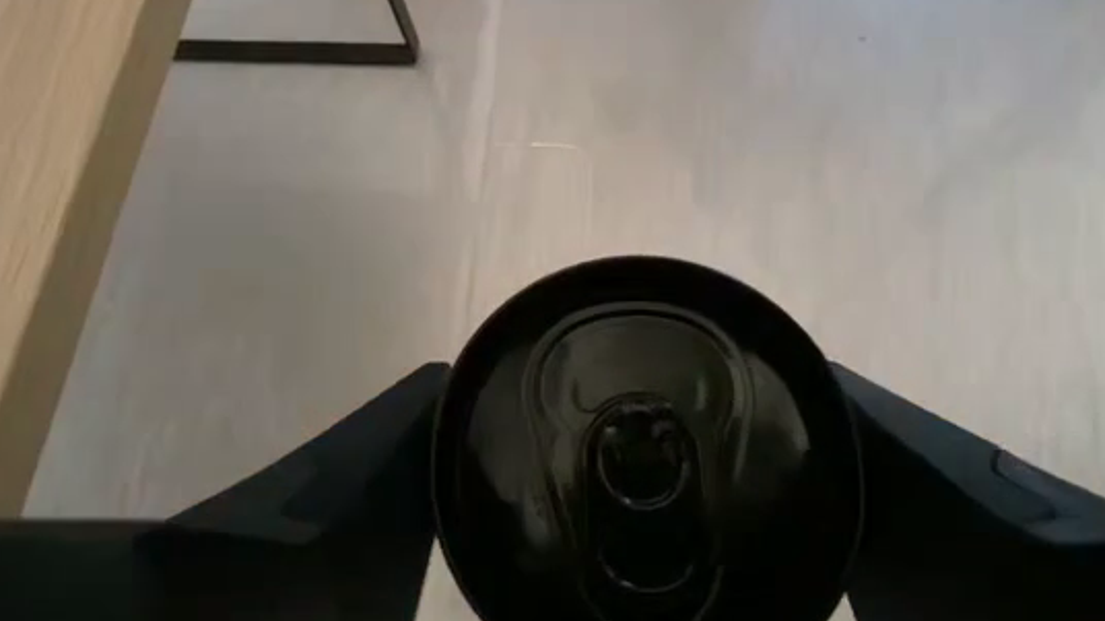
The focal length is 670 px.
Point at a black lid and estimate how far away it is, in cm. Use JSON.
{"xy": [648, 481], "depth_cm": 8.1}
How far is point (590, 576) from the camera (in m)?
0.079
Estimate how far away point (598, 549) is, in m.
0.080
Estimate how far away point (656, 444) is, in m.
0.083
